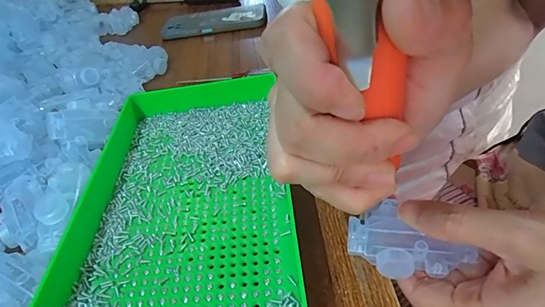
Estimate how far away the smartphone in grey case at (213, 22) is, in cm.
57.4
